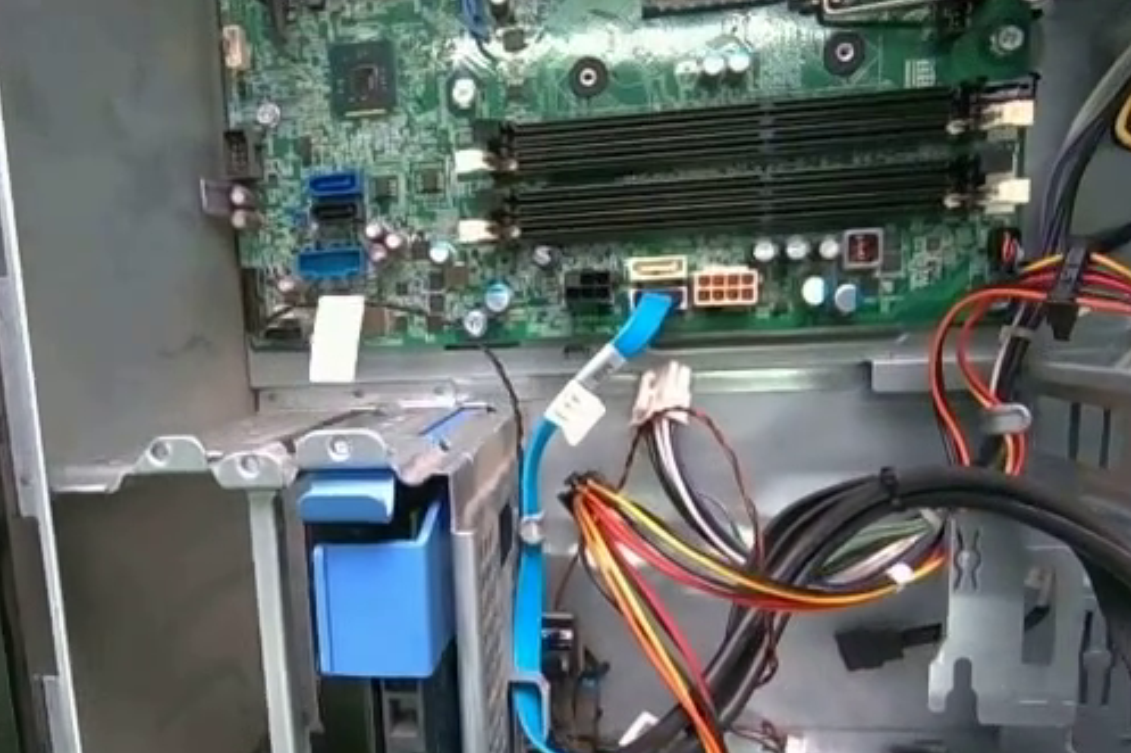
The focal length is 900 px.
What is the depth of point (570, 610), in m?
0.318
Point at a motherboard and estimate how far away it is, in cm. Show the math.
Location: (515, 117)
Edges: (228, 127), (1025, 127)
Size in the image = 1025 - 228 = 797 px
True size ≈ 24.0 cm
Distance = focal length × true size / size in the image = 900 × 24.0 / 797 = 27.1 cm
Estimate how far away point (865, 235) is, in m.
0.267
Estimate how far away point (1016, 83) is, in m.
0.247
